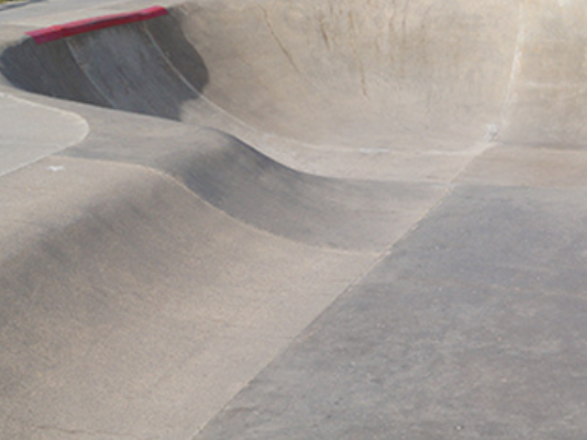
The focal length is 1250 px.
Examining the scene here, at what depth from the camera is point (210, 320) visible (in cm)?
705

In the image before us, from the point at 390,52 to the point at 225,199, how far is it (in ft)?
24.4

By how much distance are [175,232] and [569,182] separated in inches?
197

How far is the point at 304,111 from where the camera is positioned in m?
14.5

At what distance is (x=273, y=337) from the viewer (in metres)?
6.92

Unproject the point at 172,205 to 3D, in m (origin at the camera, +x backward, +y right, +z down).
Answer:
(-7.94, -0.74, -0.09)

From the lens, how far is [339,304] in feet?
24.3

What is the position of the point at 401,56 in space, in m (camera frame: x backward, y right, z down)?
(-15.48, 1.34, -2.03)

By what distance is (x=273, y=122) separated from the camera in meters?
14.1

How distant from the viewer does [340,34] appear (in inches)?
617

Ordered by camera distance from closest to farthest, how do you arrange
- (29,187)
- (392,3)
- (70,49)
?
(29,187), (70,49), (392,3)

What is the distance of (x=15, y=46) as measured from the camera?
12.3 meters

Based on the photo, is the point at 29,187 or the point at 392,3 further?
the point at 392,3

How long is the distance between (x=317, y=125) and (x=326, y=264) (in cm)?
609

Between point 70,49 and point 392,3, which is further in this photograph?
point 392,3

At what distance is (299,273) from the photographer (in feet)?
26.3

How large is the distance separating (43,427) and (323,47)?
34.4 ft

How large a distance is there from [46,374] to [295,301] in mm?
1926

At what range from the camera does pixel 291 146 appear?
43.7 ft

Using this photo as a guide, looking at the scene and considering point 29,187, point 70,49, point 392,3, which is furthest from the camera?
point 392,3

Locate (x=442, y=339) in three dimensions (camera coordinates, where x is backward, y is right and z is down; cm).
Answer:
(-677, 81, 65)

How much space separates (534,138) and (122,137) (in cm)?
585
